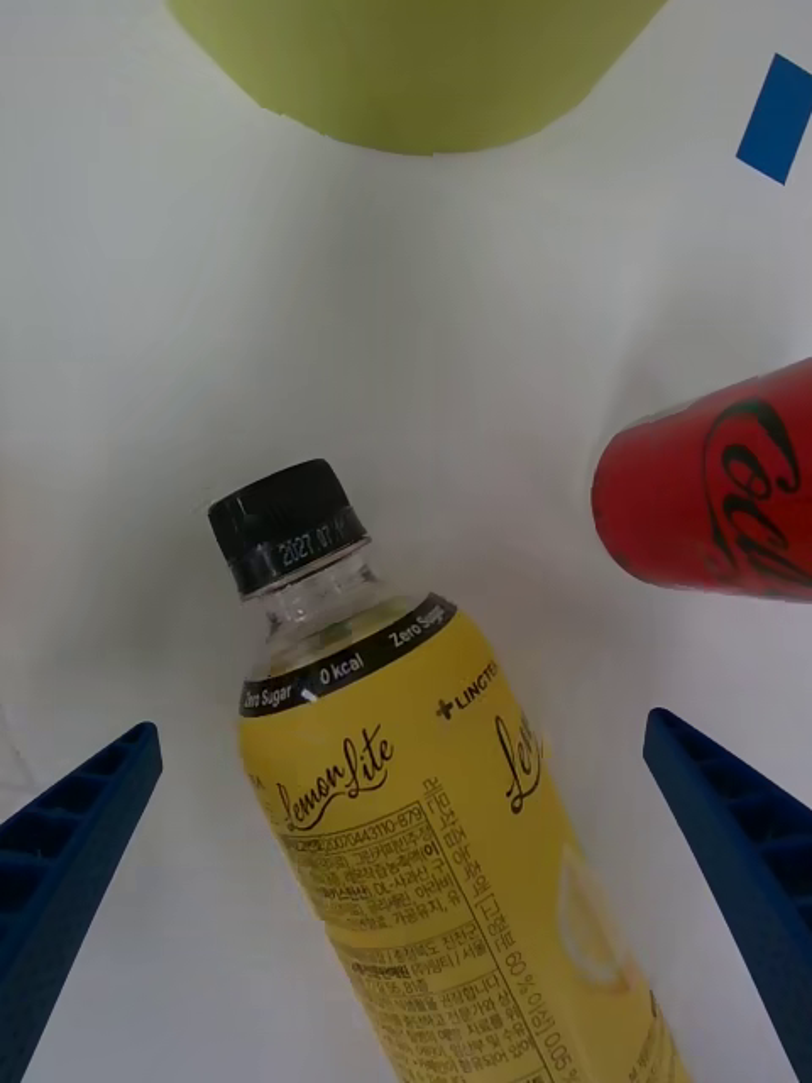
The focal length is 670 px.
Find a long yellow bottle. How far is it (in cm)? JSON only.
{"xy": [425, 813], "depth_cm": 12.6}
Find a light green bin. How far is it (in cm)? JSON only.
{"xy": [415, 68], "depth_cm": 15.4}
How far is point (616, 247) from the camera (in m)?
0.203
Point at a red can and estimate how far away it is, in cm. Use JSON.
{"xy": [713, 500], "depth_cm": 14.1}
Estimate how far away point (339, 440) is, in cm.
18.8
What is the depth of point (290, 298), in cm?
18.5
